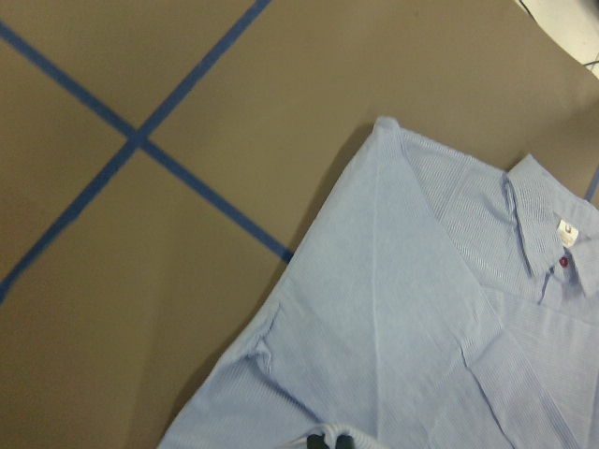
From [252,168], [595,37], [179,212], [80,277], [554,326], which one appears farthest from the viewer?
[595,37]

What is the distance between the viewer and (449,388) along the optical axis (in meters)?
0.389

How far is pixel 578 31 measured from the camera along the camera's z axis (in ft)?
2.269

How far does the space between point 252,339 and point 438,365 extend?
0.171 metres

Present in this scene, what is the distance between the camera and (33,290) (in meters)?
0.301

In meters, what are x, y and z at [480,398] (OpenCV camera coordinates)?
(0.165, 0.156, 0.398)

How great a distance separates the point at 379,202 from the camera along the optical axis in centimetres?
39.9

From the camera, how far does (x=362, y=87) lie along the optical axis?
16.42 inches

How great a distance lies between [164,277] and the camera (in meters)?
0.330

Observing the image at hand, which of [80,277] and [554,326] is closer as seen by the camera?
[80,277]

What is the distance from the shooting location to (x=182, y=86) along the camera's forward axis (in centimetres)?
36.0

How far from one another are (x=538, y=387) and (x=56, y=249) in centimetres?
44.2

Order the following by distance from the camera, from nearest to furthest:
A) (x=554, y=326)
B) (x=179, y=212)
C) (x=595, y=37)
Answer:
(x=179, y=212) → (x=554, y=326) → (x=595, y=37)

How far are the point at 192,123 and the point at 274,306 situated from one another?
0.164 meters

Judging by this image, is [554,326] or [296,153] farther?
[554,326]

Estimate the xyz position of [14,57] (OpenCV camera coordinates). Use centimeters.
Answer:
(-21.3, -12.6, 32.2)

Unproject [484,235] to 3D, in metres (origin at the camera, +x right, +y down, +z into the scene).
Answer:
(0.183, 0.008, 0.432)

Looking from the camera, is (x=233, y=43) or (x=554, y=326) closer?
(x=233, y=43)

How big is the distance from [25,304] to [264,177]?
19.8 centimetres

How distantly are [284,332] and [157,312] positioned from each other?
0.099m

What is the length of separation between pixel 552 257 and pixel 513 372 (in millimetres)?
130

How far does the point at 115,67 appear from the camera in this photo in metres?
0.345

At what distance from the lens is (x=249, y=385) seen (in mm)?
336
